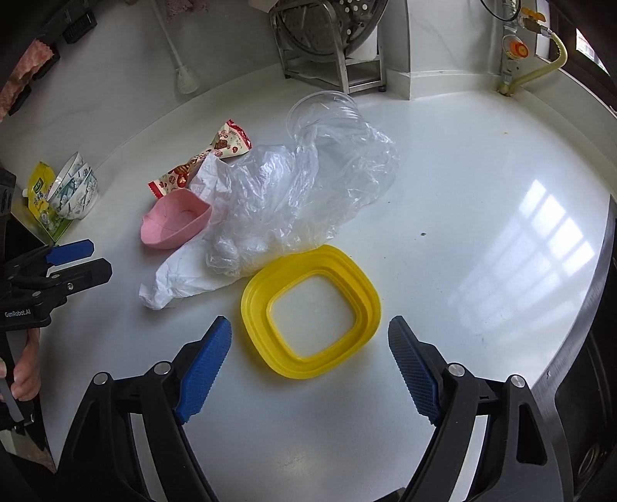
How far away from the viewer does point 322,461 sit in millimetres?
99

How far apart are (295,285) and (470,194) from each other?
16.7 centimetres

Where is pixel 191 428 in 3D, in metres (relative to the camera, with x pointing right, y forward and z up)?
(-0.080, 0.117, -0.111)

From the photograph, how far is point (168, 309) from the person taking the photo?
165mm

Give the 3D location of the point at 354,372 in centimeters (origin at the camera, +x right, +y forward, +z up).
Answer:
(2.6, 12.3, -6.2)

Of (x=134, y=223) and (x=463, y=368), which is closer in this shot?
(x=463, y=368)

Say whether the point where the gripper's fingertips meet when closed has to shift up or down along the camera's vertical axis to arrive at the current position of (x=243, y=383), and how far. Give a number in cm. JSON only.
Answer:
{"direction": "down", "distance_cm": 3.8}

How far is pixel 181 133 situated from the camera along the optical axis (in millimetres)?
345

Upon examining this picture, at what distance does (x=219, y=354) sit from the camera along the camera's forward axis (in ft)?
0.324

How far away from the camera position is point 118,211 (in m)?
0.262

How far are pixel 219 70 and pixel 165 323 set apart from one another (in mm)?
460

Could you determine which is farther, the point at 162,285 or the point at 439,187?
the point at 439,187

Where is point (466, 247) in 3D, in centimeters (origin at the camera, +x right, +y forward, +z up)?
(11.4, 14.5, 1.2)

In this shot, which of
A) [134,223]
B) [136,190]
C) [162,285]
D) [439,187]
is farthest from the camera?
[136,190]

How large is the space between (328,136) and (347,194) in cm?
4.4

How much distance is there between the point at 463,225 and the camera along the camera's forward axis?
0.153 m

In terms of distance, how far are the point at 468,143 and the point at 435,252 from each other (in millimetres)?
169

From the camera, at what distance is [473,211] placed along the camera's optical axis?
6.19 inches

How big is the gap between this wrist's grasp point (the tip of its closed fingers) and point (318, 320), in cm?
1.3

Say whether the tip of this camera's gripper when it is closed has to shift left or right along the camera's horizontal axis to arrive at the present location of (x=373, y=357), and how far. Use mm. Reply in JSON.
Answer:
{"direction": "right", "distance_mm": 35}

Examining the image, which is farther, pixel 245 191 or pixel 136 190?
pixel 136 190

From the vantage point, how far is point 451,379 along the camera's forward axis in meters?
0.065

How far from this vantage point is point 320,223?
0.124m

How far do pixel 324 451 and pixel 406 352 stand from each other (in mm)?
76

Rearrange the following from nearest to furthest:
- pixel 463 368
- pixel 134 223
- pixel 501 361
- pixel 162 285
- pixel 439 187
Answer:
pixel 463 368, pixel 501 361, pixel 162 285, pixel 439 187, pixel 134 223

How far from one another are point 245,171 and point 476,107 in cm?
37.7

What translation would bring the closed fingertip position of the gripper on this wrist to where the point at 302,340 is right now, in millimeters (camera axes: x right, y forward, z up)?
(-6, 8, -10)
